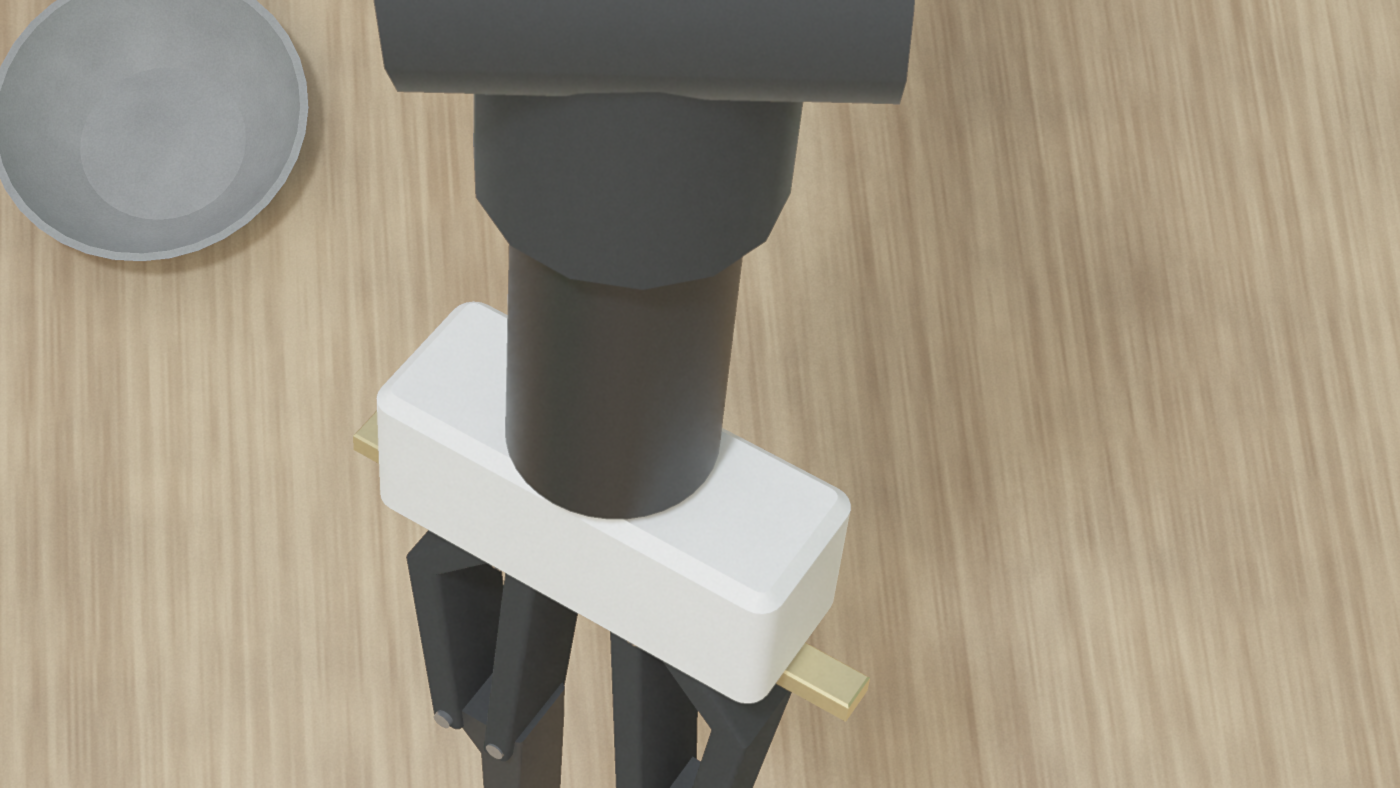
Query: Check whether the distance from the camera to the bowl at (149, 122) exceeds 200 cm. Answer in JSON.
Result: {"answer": false}
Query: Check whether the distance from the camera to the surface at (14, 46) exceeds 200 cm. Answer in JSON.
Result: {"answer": false}
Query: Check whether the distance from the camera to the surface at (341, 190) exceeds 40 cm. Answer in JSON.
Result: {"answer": true}
